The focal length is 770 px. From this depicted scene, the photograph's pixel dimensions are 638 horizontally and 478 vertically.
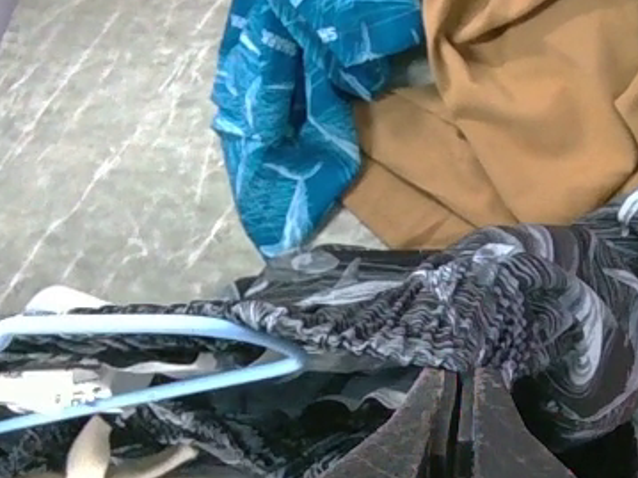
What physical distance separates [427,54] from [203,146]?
206 mm

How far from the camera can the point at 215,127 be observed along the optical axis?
63.6 cm

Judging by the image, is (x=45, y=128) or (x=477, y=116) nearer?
(x=477, y=116)

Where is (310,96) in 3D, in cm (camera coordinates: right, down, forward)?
(-0.3, -9.5, 54.3)

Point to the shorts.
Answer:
[514, 302]

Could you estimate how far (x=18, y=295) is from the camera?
28.09 inches

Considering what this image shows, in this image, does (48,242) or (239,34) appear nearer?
(239,34)

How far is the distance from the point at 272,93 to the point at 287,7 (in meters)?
0.058

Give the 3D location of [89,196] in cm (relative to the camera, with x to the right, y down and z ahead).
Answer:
(-18.4, -3.4, 70.3)

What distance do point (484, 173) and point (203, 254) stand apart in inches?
9.30

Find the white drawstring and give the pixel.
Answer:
[86,466]

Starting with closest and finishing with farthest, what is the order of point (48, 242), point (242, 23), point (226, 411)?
1. point (226, 411)
2. point (242, 23)
3. point (48, 242)

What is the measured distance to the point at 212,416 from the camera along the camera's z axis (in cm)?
23.0

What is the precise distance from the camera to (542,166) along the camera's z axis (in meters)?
0.475

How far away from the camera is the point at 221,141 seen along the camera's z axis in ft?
2.119

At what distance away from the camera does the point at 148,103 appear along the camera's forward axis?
0.698m

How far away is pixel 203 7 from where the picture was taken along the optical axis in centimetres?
69.7

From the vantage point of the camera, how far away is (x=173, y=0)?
0.717m

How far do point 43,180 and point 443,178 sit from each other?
0.384 metres
